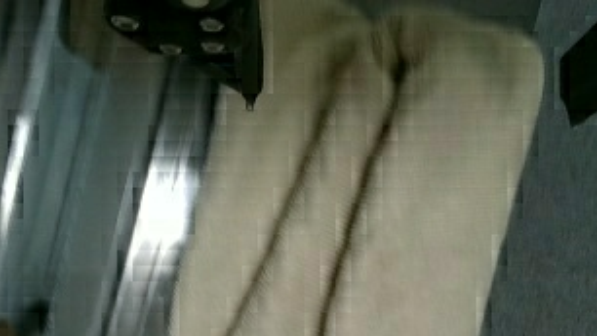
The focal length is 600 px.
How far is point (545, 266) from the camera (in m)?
0.529
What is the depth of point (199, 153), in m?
0.235
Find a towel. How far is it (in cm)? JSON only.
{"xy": [361, 174], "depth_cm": 20.8}
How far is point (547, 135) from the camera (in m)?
0.550
